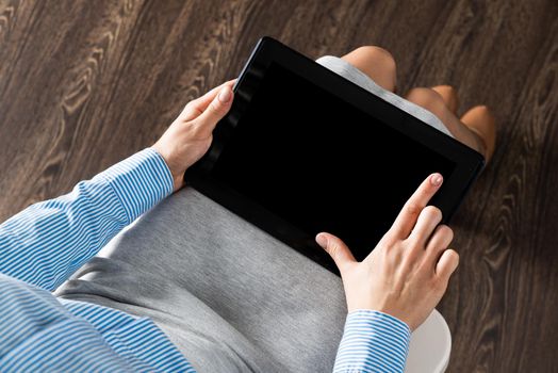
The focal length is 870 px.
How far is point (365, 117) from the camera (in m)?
0.888
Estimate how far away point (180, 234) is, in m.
0.910
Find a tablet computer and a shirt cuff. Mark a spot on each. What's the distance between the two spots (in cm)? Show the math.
Tablet computer: at (324, 155), depth: about 89.4 cm
Shirt cuff: at (140, 181), depth: about 88.7 cm
Gap in the image plane: about 19.1 cm
Depth gap = 89.4 - 88.7 = 0.7 cm
Straight-line distance = sqrt(gap in the image plane^2 + depth gap^2) = sqrt(19.1^2 + 0.7^2) = 19.1 cm
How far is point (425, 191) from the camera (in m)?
0.857
